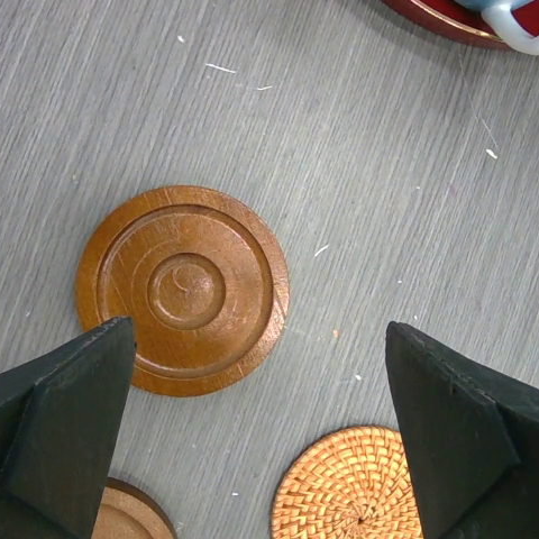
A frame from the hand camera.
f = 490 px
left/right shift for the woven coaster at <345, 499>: Right: 47 mm.
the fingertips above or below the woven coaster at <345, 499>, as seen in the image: Above.
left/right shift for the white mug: Right: 129 mm.
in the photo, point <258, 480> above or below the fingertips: Below.
